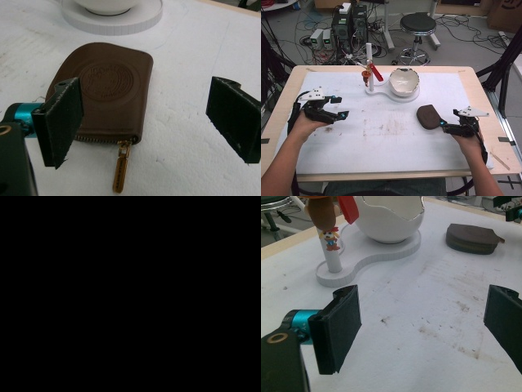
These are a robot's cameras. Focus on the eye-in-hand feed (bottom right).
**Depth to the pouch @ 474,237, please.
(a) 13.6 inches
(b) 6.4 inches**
a

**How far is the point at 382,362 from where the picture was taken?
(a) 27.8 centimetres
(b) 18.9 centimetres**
b

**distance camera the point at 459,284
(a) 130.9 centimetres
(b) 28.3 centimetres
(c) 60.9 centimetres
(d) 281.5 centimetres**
b

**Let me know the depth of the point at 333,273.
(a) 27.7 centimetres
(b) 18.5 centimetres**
a

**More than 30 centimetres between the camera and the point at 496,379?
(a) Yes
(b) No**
b

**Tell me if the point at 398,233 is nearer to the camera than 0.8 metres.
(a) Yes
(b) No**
a

